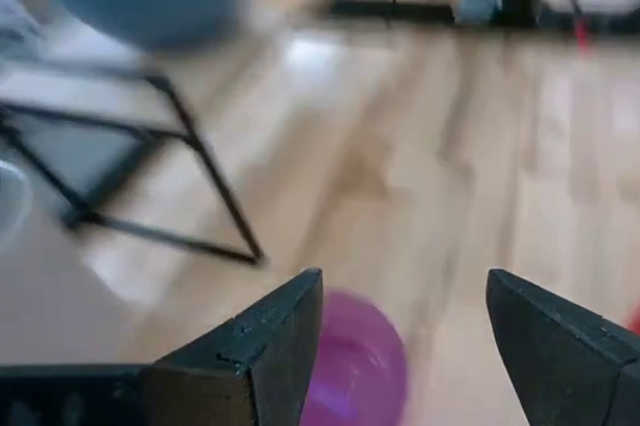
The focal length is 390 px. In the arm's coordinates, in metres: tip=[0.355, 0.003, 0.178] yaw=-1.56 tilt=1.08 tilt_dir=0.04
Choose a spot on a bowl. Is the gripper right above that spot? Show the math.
Bowl: at (358, 366)
Going straight down, the gripper lands: below the image
Error right in the image ≈ -0.029 m
Error up in the image ≈ 0.048 m
Image right, in the arm's axes = (cos(yaw), sin(yaw)) = (cos(-1.56), sin(-1.56)) = (0.011, -1.000)
Image up, in the arm's axes = (-sin(yaw), cos(yaw)) = (1.000, 0.011)
Move = error right × image right + error up × image up = -0.029 × (0.011, -1.000) + 0.048 × (1.000, 0.011) = (0.048, 0.030) m
New position = tip + move = (0.355, 0.003) + (0.048, 0.030) = (0.403, 0.033) m
Length of the move = √(0.048² + 0.030²) = 0.057 m
Lined up (within 0.02 m)? 0.057 ≥ 0.02, so no
